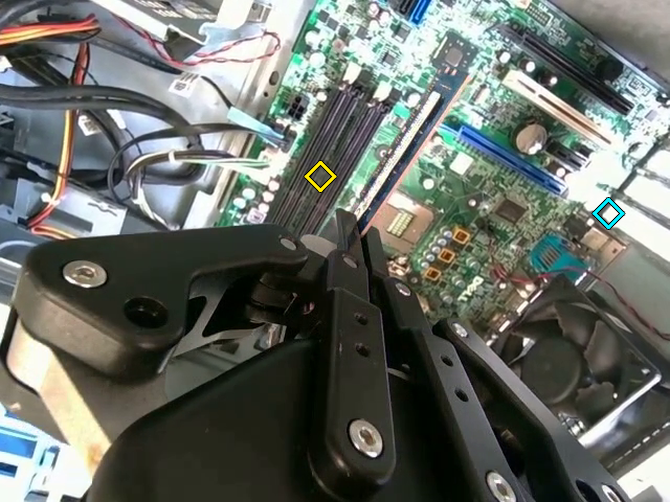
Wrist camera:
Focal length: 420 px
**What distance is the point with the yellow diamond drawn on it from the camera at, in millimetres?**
About 280 millimeters.

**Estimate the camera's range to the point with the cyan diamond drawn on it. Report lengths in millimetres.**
About 300 millimeters.

